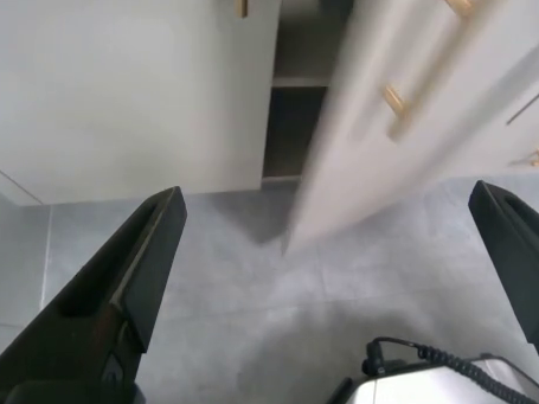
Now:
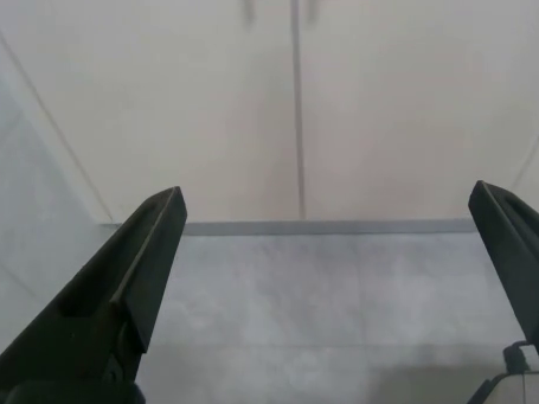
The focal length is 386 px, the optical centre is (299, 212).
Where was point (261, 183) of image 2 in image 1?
[220, 168]
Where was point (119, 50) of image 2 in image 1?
[36, 64]
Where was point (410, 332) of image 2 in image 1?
[361, 284]
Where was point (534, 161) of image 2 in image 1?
[489, 140]
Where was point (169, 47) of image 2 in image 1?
[111, 62]
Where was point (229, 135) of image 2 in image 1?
[186, 135]
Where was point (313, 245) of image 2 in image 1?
[267, 202]
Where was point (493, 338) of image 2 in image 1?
[429, 282]
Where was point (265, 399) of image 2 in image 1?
[240, 361]
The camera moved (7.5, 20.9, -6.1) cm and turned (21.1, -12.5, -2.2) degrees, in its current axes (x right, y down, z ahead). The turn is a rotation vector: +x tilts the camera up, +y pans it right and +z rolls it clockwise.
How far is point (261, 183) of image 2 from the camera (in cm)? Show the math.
Match in image 1: (220, 168)
Lens distortion: small
Corrected for the turn = (220, 168) rotated by (-21.1, 12.5, 2.2) degrees = (304, 311)
Shift in y = 311 - 183 = 128 px
Pixels from centre = 311 - 212 = 99 px
Depth = (focal length * move down - pixels from centre * move ahead) / shift = (386 * 20.9 - 99 * (-6.1)) / 128 = (8067.4 - (-603.9)) / 128 = 8671.3 / 128 = 67.7 cm
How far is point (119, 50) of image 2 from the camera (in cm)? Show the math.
Match in image 1: (36, 64)
Lens distortion: small
Corrected for the turn = (36, 64) rotated by (-21.1, 12.5, 2.2) degrees = (160, 214)
Shift in y = 214 - 50 = 164 px
Pixels from centre = 214 - 212 = 2 px
Depth = (focal length * move down - pixels from centre * move ahead) / shift = (386 * 20.9 - 2 * (-6.1)) / 164 = (8067.4 - (-12.2)) / 164 = 8079.6 / 164 = 49.3 cm
